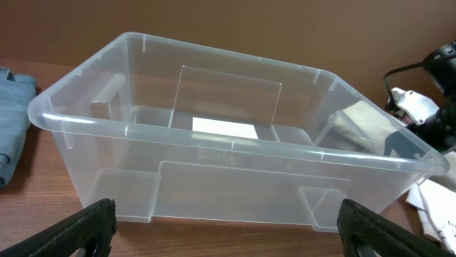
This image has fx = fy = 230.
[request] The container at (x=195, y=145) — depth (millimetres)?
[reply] Approximately 176 mm.
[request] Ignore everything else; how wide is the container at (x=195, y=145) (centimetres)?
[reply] Just about 36.3 cm.
